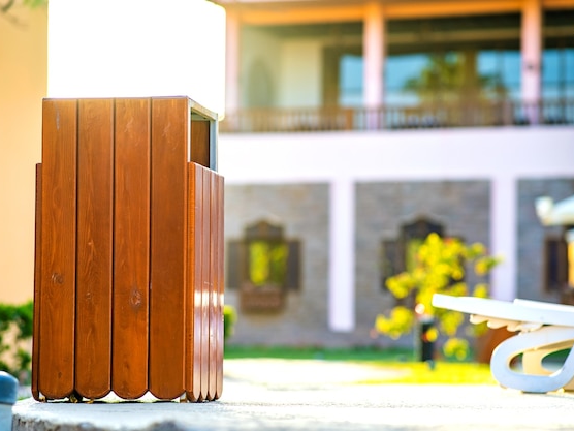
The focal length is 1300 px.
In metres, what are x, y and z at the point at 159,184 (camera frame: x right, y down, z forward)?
(-0.53, -0.13, 5.41)

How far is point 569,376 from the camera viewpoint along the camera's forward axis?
6.88m

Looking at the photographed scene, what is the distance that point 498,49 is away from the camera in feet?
81.4

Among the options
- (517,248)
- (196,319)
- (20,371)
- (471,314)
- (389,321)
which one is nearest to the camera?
(196,319)

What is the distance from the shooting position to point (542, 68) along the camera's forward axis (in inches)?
945

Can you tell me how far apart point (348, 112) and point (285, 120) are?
1.31 meters

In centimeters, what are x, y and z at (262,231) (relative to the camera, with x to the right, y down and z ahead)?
(-45, 29, 2403)

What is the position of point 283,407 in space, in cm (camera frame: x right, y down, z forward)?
(-1, 78, 528)

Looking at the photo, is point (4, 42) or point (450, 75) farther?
point (450, 75)

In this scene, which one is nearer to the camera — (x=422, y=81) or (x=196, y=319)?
(x=196, y=319)

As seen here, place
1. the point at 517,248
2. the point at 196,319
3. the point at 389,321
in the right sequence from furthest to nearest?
the point at 517,248 > the point at 389,321 > the point at 196,319

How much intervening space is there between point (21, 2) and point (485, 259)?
773 centimetres

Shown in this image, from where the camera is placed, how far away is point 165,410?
4.79 m

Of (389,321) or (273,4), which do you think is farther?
(273,4)

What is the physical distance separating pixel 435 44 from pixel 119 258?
793 inches

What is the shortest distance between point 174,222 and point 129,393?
2.37 ft

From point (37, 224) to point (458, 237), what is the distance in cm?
1801

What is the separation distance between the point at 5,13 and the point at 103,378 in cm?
673

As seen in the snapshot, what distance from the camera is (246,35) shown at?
26.1m

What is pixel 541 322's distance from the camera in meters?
7.19

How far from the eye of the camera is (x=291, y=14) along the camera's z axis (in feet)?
80.1

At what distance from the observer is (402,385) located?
324 inches

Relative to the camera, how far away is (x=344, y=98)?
25604 mm
